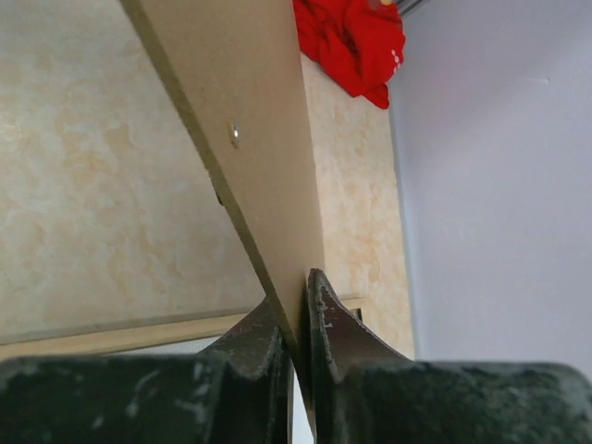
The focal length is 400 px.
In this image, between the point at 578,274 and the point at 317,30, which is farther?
the point at 317,30

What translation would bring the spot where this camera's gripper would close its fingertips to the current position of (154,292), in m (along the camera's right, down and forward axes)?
(-0.150, 0.052, 0.272)

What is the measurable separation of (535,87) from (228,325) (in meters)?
0.540

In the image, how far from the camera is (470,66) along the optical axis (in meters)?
0.650

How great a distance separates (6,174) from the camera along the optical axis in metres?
0.366

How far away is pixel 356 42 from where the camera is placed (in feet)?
2.063

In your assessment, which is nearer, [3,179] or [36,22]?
[3,179]

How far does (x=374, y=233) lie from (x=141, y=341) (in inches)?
15.07

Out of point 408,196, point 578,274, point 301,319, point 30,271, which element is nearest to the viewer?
point 301,319

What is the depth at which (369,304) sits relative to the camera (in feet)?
1.983

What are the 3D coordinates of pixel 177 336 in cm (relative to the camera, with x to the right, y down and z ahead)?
(-12.4, 12.0, 42.3)

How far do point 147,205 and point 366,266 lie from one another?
33.6 centimetres

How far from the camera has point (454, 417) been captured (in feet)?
0.098

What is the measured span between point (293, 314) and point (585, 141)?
0.570 meters

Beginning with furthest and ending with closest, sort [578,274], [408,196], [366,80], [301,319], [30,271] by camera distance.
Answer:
1. [408,196]
2. [366,80]
3. [578,274]
4. [30,271]
5. [301,319]

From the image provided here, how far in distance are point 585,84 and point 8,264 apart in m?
0.691

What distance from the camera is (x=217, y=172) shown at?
0.065 meters

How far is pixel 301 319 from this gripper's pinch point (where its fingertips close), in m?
0.029

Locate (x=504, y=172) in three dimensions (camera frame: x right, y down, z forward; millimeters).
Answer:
(315, -75, 588)

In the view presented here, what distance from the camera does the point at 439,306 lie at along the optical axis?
25.62 inches

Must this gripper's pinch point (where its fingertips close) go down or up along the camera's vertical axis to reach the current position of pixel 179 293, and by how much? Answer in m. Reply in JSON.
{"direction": "down", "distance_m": 0.056}

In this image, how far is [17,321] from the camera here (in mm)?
348

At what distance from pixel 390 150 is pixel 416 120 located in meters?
0.076

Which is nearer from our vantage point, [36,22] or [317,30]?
[36,22]

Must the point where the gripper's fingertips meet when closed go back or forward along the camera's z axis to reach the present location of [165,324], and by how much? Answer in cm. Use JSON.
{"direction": "forward", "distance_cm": 27.1}

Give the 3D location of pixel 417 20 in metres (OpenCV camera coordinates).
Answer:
(0.230, -0.381, 0.744)

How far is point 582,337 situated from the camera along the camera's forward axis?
488 millimetres
